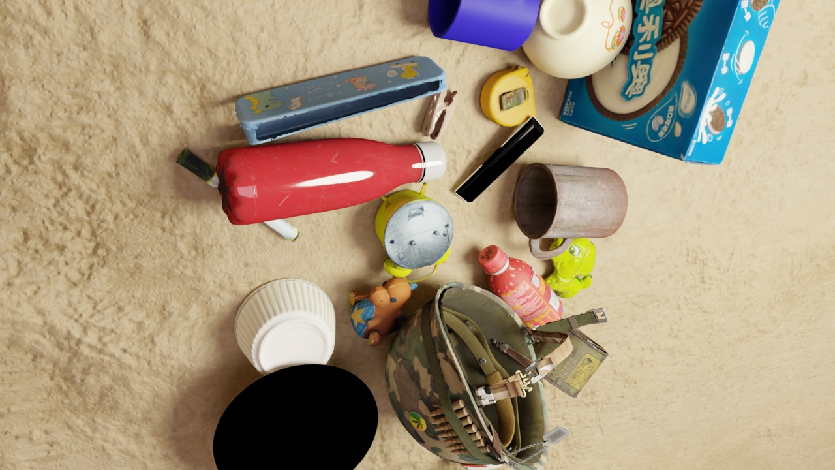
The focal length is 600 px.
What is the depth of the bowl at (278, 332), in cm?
66.7
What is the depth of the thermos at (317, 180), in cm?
61.3
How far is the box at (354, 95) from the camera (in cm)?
58.8
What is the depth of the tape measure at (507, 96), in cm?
67.3
